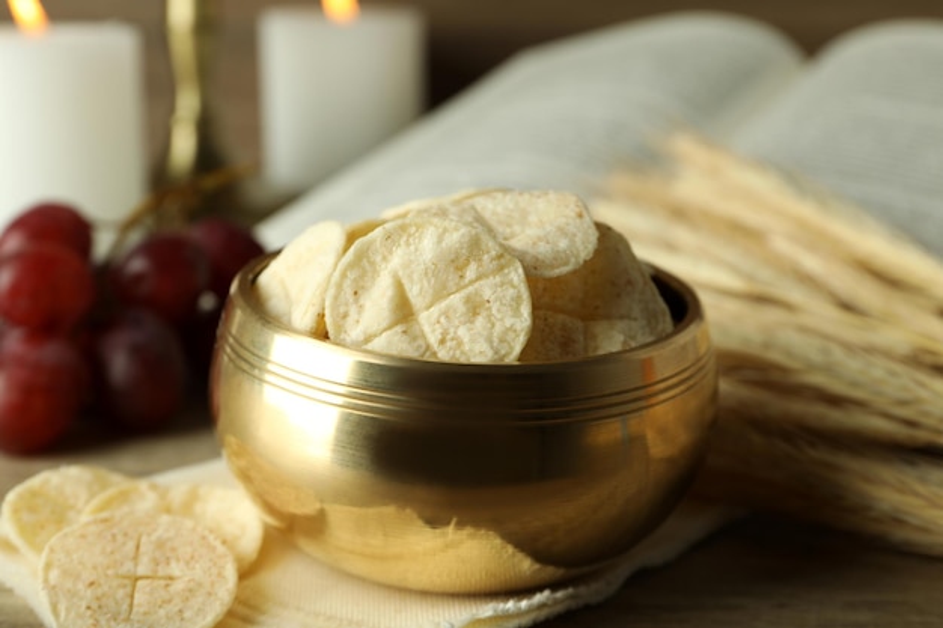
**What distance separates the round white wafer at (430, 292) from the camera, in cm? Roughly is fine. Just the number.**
29

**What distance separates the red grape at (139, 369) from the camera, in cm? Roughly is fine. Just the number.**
39

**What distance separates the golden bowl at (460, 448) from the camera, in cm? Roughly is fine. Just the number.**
28

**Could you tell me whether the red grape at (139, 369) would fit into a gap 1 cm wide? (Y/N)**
N

